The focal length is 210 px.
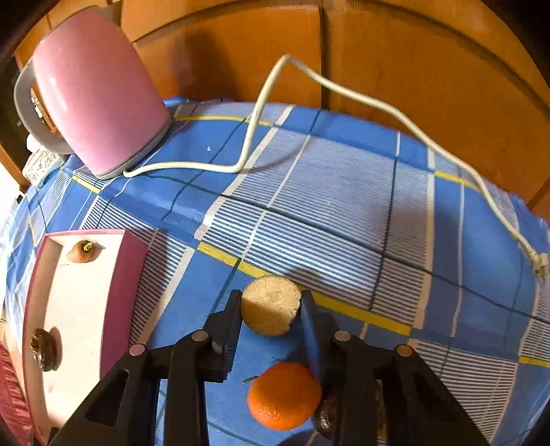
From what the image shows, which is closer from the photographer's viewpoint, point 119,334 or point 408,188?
point 119,334

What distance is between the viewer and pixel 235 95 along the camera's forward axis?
0.878ft

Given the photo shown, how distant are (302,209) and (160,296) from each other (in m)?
0.126

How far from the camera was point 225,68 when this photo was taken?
0.229 metres

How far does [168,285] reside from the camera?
13.9cm

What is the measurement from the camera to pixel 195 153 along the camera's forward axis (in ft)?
0.668

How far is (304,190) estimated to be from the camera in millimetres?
168

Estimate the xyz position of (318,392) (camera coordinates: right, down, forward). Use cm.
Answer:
(2.3, 7.5, 8.1)

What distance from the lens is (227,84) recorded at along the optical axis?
0.254 meters

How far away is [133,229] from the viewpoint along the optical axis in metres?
0.164

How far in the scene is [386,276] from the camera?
0.428 ft

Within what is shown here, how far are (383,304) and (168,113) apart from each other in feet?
1.070

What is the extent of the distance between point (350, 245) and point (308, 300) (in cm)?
5.9

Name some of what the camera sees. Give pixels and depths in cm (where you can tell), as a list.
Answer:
- grey handle (24,102)
- bench (344,206): 15.8 cm
- round orange mandarin (284,395): 7.7 cm

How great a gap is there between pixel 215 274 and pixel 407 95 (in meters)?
0.278

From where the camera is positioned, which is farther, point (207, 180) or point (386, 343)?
point (207, 180)

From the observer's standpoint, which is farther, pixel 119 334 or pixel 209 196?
pixel 209 196

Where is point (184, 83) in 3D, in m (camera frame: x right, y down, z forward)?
(-0.149, -0.270, 0.269)
